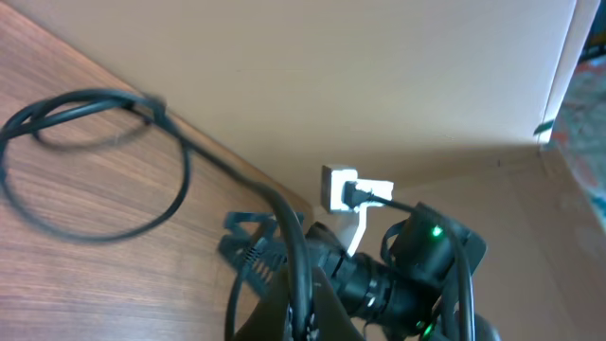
Measure the straight-line distance from the spot at pixel (251, 296) to the spot at pixel (434, 51). In centimetres, please. Round it.

Around 66 cm.

Of the two, the spot at pixel (299, 85) and the spot at pixel (457, 321), which is closest to the camera?

The spot at pixel (457, 321).

In the actual world, the spot at pixel (457, 321) is how far from the spot at pixel (589, 292)? In centimetres, please. Round it.

Around 73 cm.

If you measured straight from the spot at pixel (299, 85) to the spot at pixel (146, 137) with a ruler, what would you get? In centimetres, please. Round it.

Around 32 cm.

Give me the depth of the spot at pixel (589, 292). In centimetres, please. Round it.

Around 72 cm.

Which of the spot at pixel (251, 296) and the spot at pixel (434, 51) is at the greater distance from the camera?

The spot at pixel (251, 296).

Tell me how far into the scene the spot at pixel (70, 44) sits, measured from the camera. In centimetres, please. Round it.

Around 51 cm.

What's the distance from my viewpoint to the spot at pixel (146, 137)? In centimetres, please. Round it.

Around 60 cm.

